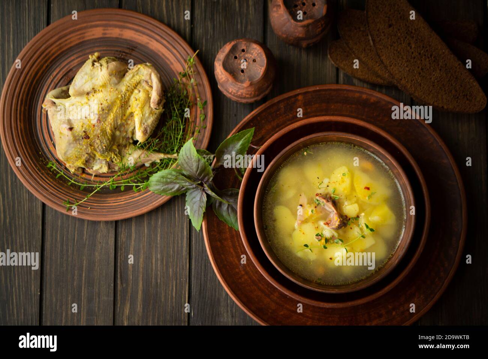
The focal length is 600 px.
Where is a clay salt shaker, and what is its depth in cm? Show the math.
Pixel: (245, 70)
Endpoints: (238, 38), (251, 101)
Apparent size = √((251 - 238)² + (101 - 38)²) = 64 px
Actual size ≈ 6.4 cm
Depth = focal length × actual size / apparent size = 600 × 6.4 / 64 = 60.0 cm
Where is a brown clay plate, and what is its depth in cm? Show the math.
Pixel: (429, 258)
Endpoints: (238, 303), (443, 143)
Apparent size = √((443 - 238)² + (303 - 143)²) = 260 px
Actual size ≈ 25.9 cm
Depth = focal length × actual size / apparent size = 600 × 25.9 / 260 = 59.8 cm
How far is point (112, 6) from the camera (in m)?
0.65
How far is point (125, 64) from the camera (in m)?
0.63
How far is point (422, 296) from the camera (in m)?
0.59
